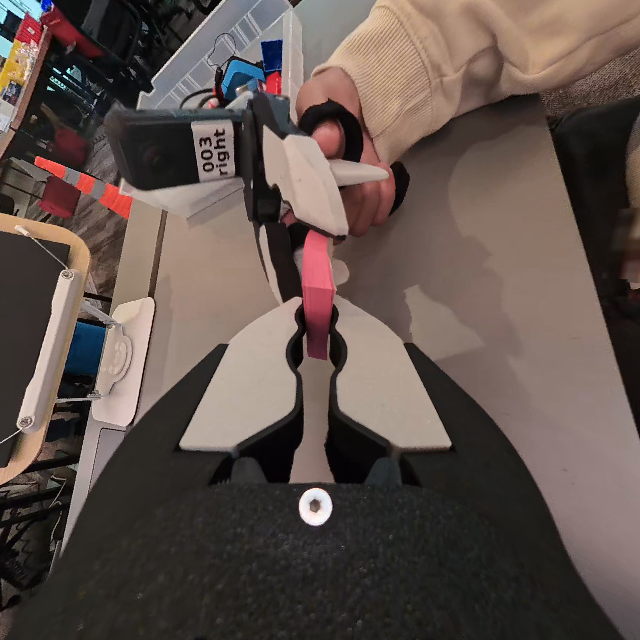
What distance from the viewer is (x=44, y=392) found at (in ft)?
1.09

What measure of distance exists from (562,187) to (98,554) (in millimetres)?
303

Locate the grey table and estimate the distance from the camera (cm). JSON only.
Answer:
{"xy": [467, 346], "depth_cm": 21.2}

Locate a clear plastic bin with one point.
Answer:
[193,75]

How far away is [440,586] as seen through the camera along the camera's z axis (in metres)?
0.04

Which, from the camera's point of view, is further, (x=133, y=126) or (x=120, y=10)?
(x=120, y=10)

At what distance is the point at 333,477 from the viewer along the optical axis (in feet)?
0.80

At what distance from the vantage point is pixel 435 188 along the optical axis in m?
0.26

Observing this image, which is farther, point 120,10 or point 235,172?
point 120,10

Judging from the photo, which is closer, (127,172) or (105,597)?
(105,597)

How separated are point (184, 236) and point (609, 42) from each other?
0.54 meters

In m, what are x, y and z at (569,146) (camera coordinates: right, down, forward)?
(0.254, -0.177, 0.273)

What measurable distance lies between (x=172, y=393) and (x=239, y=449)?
0.03m

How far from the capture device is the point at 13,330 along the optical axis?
0.34 m

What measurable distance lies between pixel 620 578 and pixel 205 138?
14.35 inches

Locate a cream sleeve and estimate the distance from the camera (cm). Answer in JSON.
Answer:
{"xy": [450, 69], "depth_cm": 19.6}

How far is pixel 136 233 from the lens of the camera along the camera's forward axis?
0.60 metres

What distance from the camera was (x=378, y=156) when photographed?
0.689ft

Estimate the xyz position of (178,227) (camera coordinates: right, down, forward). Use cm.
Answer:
(-26.8, -17.4, 50.7)

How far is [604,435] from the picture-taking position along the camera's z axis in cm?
16.3
